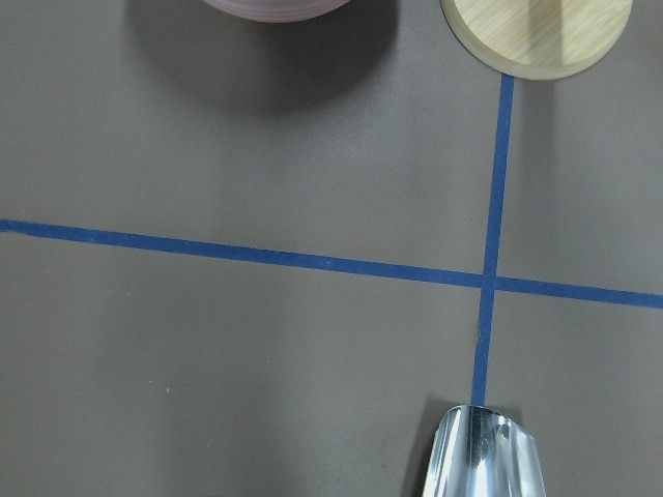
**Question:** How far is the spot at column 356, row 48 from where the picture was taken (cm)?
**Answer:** Roughly 36.3 centimeters.

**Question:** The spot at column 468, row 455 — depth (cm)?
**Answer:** The depth is 32.6 centimeters.

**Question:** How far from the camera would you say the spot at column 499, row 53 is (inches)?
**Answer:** 14.1 inches or so.

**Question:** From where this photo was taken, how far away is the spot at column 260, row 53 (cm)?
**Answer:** 35.9 centimeters or so.

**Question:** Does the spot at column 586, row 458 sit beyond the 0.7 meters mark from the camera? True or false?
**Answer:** False.

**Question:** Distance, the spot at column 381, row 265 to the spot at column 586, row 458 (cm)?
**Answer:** It comes to 20.5 centimeters.

